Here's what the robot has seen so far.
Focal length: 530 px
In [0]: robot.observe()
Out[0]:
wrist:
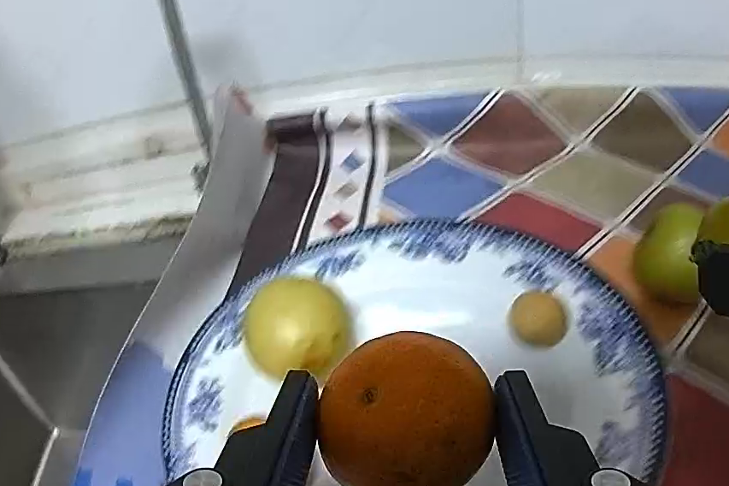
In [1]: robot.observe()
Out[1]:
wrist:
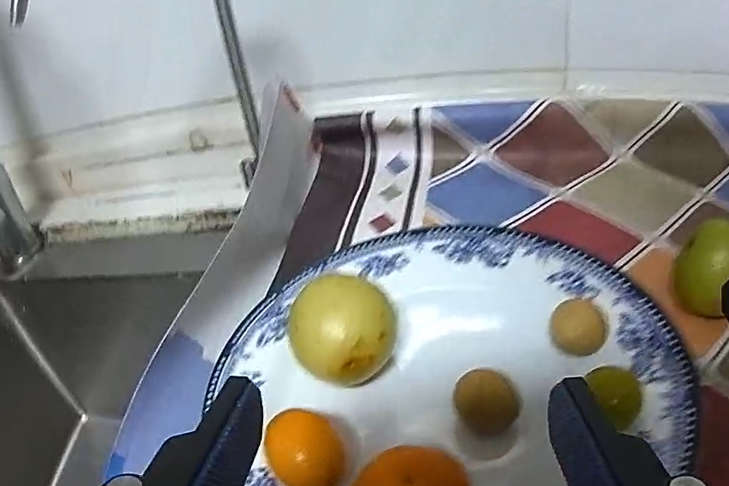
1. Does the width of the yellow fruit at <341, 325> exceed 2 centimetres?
Yep
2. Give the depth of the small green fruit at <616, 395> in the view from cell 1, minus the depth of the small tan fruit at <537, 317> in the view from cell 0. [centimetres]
-3.5 centimetres
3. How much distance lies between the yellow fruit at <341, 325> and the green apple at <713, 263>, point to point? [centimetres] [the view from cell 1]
~17.7 centimetres
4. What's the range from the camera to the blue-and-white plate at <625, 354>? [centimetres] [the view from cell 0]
~21.5 centimetres
